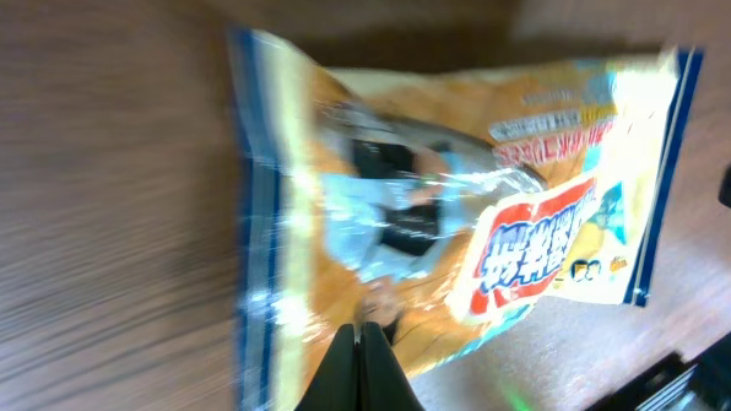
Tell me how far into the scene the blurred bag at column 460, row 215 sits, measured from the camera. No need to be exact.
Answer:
13 centimeters.
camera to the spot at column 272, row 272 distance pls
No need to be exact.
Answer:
13 centimeters.
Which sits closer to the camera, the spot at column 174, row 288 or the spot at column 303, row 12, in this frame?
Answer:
The spot at column 303, row 12.
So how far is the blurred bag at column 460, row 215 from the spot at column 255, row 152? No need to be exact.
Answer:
7 centimeters.
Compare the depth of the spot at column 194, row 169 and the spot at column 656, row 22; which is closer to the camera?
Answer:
The spot at column 194, row 169.
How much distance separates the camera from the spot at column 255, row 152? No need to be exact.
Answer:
12 centimeters.
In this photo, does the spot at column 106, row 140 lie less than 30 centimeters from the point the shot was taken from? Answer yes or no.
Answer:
Yes.
